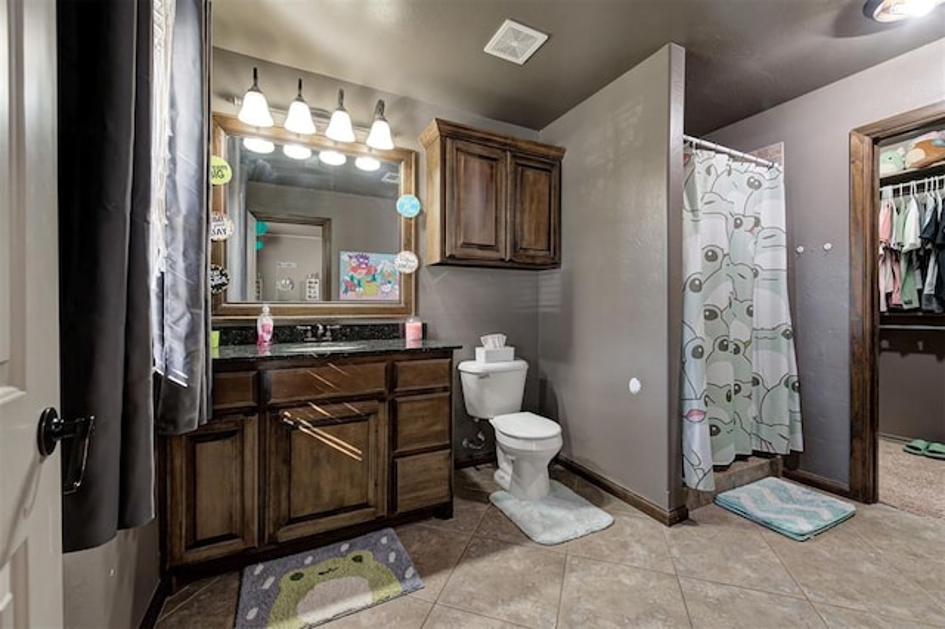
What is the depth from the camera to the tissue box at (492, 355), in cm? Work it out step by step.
Opposite edges: (474, 355), (515, 353)
Real size parallel to the image plane ≈ 24.4 cm
Size in pixels = √((515 − 474)² + (355 − 353)²) = 41 px
Focal length ≈ 400 px
Distance = focal length × real size / size in pixels = 400 × 24.4 / 41 = 238.0 cm
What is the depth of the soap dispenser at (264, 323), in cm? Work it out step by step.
Opposite edges: (265, 304), (265, 347)
Real size parallel to the image plane ≈ 21.4 cm
Size in pixels = 347 − 304 = 43 px
Distance = focal length × real size / size in pixels = 400 × 21.4 / 43 = 199.1 cm
